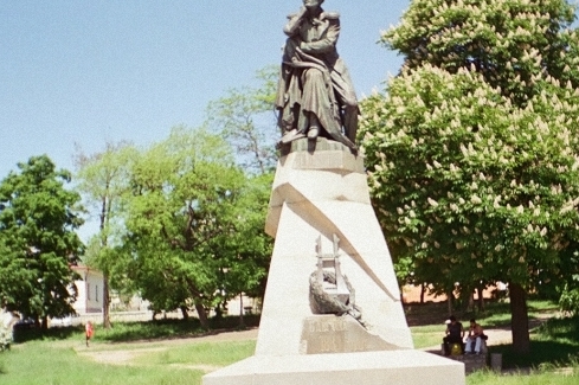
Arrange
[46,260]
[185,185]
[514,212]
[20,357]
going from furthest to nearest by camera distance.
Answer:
[46,260] > [185,185] > [20,357] > [514,212]

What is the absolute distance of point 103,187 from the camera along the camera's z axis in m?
45.8

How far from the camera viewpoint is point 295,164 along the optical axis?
11118 mm

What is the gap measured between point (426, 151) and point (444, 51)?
425 cm

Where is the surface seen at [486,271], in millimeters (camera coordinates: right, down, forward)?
(4832, 1947, 16377)

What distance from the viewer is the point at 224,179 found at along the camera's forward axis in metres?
41.2

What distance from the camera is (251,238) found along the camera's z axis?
41258 millimetres

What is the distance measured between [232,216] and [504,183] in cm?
2674

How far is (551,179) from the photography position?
1588 centimetres

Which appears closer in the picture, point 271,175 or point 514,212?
point 514,212

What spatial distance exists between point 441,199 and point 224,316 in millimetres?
35933

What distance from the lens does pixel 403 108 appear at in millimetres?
17259

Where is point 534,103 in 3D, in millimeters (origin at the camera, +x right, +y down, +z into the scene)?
(6493, -2364, 17723)

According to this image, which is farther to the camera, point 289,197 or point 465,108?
point 465,108

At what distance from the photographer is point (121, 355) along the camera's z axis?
30734 millimetres

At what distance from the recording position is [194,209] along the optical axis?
42.5 metres

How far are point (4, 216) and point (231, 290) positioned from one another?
17.8 meters

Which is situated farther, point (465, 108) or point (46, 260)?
point (46, 260)

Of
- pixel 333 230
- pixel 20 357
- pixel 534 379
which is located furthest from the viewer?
pixel 20 357

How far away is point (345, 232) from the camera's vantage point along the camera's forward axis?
417 inches

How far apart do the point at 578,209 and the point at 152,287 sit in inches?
1212

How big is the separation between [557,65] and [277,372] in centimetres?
1469

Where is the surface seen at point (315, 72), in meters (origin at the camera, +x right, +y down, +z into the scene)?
(0.44, -1.97, 11.39)
